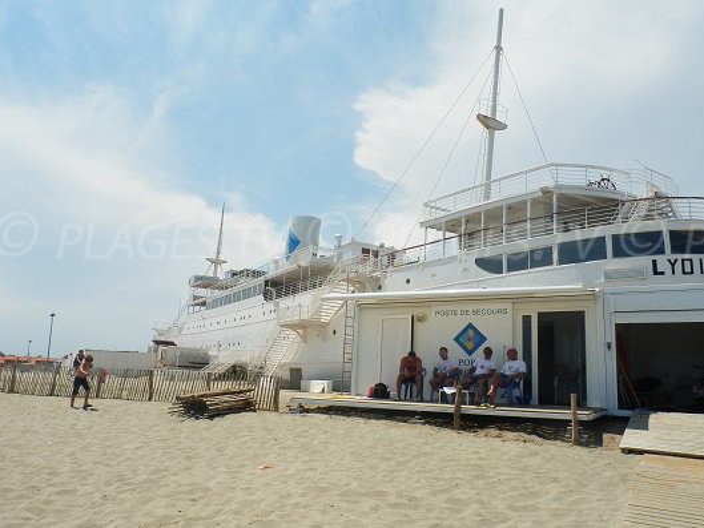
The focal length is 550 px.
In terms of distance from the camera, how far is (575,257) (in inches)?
589

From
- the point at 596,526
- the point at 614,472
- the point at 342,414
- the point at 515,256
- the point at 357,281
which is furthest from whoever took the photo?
the point at 357,281

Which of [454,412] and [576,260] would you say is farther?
[576,260]

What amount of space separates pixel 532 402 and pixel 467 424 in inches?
70.0

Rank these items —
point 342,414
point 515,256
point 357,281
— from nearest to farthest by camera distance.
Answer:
point 342,414 < point 515,256 < point 357,281

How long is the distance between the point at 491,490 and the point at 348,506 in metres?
1.85

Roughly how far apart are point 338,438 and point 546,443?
12.2 feet

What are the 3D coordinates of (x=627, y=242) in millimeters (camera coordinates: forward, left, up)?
(14262, -7245, 557)

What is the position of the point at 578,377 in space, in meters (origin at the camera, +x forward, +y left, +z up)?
(12.24, -5.09, -2.55)

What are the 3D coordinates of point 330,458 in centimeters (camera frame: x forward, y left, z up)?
(855, 33, -302)

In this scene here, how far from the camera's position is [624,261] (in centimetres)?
1409

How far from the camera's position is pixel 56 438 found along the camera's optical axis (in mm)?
10710

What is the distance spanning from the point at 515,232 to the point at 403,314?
5.53 m

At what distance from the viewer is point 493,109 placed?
21183mm

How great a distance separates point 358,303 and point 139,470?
25.9 feet

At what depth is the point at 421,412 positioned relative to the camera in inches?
489

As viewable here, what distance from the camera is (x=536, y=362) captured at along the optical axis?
480 inches

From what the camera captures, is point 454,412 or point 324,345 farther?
point 324,345

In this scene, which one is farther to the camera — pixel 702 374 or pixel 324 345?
pixel 324 345

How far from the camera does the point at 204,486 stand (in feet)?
23.5

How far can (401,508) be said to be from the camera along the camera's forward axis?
6.10 meters

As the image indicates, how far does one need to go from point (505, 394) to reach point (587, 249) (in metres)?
5.19

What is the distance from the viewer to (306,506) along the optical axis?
6223mm
